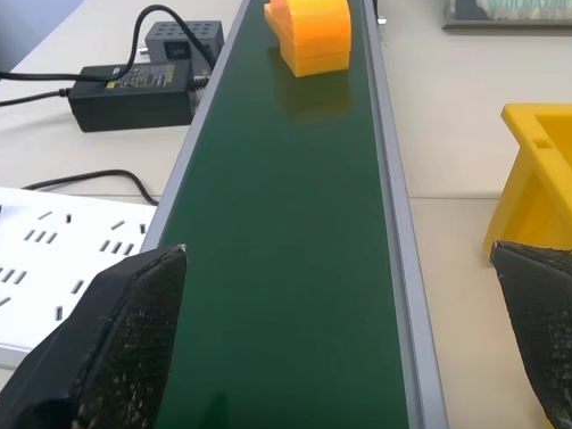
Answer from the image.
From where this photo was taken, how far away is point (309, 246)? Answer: 15.6 centimetres.
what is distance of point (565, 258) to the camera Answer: 7.9 centimetres.
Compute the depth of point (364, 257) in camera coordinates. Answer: 15.1 centimetres.
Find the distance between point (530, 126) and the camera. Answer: 18.8 centimetres.
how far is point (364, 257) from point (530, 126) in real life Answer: 10.1 centimetres.
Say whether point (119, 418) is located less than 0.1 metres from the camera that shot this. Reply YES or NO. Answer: YES.
